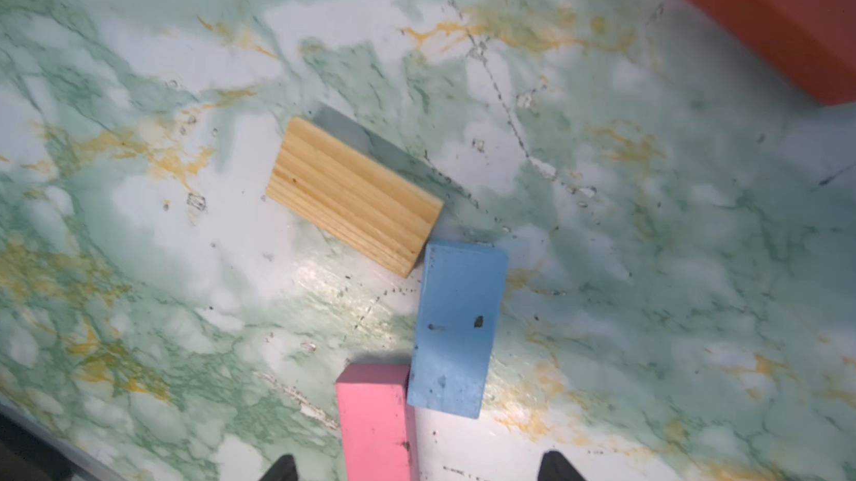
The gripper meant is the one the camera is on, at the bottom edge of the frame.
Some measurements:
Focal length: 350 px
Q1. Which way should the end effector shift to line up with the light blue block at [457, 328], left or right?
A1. right

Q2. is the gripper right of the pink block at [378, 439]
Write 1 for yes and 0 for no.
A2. 1

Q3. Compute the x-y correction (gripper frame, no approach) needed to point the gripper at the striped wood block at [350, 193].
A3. left: 2 cm and up: 6 cm

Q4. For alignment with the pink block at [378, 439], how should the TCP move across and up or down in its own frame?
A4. left: 1 cm and down: 3 cm

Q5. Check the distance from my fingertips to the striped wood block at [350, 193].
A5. 9 cm

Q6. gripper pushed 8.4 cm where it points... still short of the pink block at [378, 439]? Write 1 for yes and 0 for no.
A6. 0

